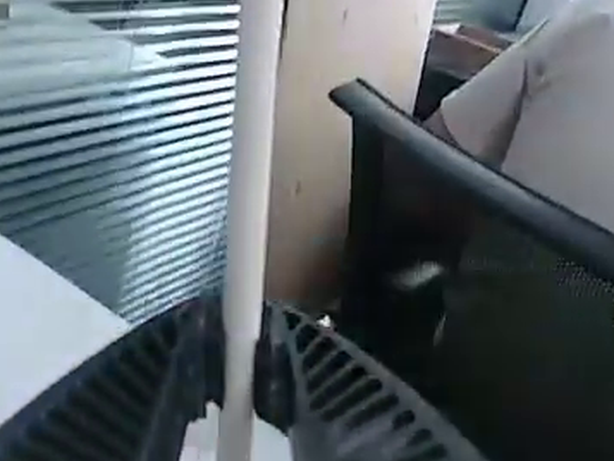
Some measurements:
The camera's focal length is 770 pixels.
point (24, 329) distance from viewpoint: 485 mm
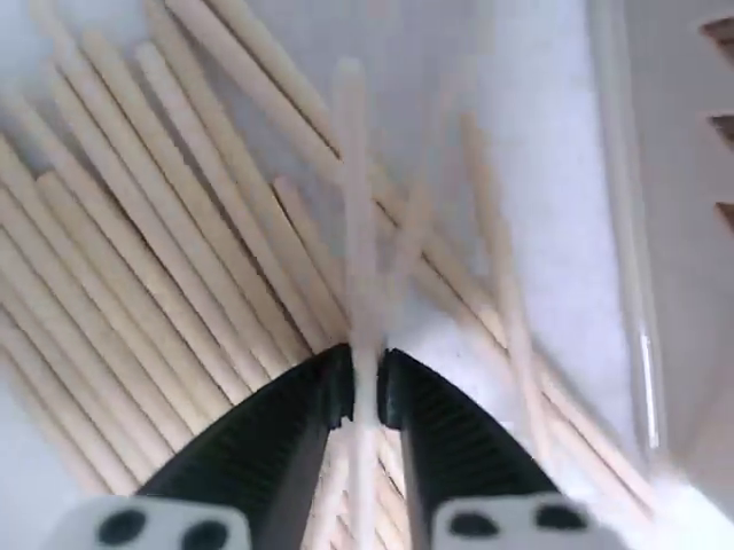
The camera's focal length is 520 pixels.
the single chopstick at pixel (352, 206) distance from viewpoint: 121 mm
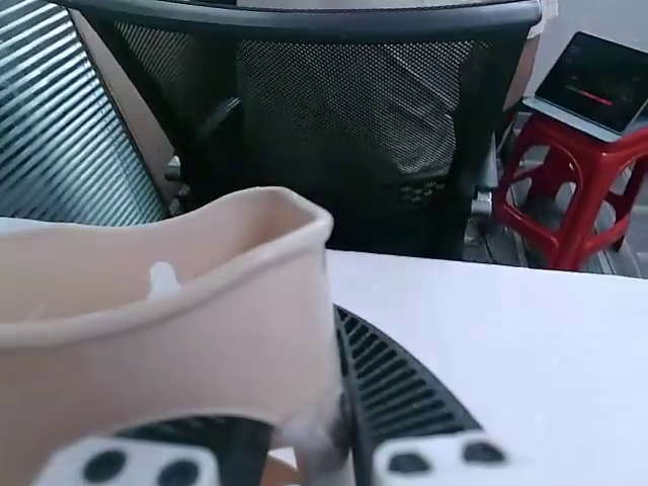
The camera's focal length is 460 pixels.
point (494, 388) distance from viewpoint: 320 mm
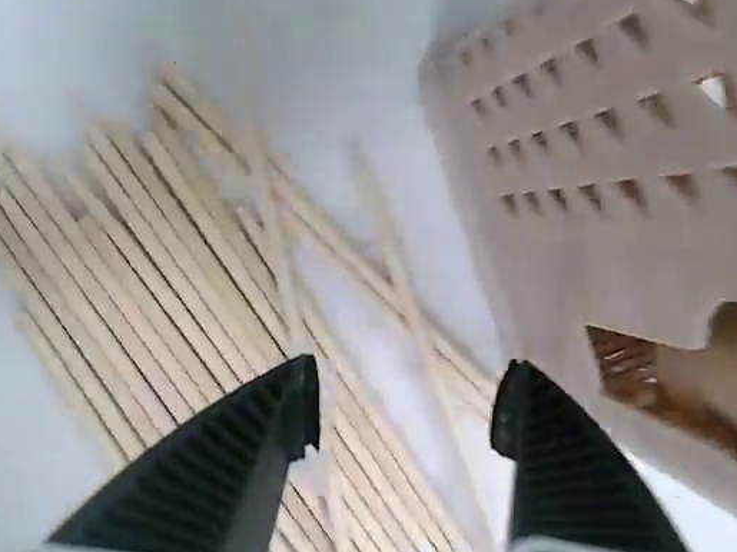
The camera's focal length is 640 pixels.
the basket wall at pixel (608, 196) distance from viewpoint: 143 mm
